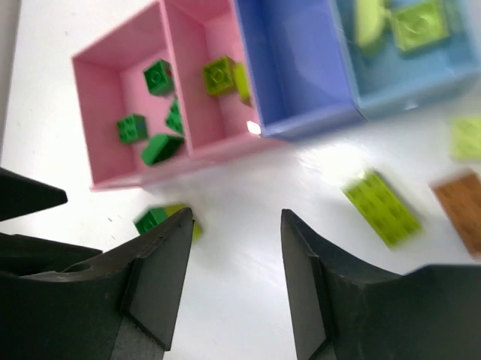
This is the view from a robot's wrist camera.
Compute the real length of the yellow-green brick at 382,208. Use a full sentence. -> In the real world, the longest dimension of the yellow-green brick at 382,208 is about 6.2 centimeters.
How wide is the yellow-green brick at 382,208 where the fingers would close on it? Tell me briefly. -> The yellow-green brick at 382,208 has a width of 3.2 centimeters.
In three-dimensional space, how far apart are the orange brick at 460,210 and the yellow-green brick at 382,208? Use a full sentence. -> As the crow flies, the orange brick at 460,210 to the yellow-green brick at 382,208 is 5.7 centimeters.
Give me the depth of the orange brick at 460,210. Use a full sentence. -> The picture puts the orange brick at 460,210 at a depth of 22.8 centimeters.
